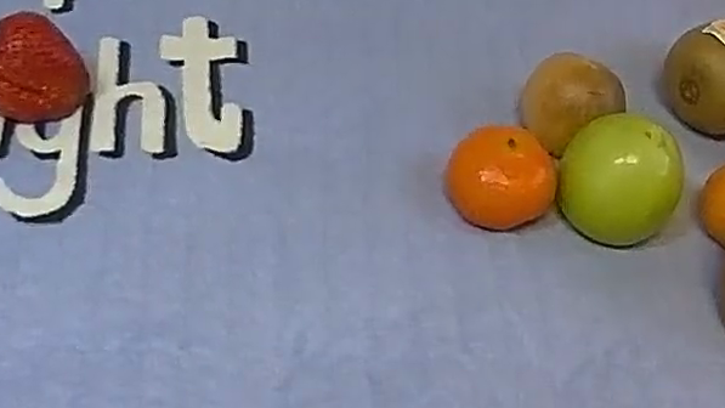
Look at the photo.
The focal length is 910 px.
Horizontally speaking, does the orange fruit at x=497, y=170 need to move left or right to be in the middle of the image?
left
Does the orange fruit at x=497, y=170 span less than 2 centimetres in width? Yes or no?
no
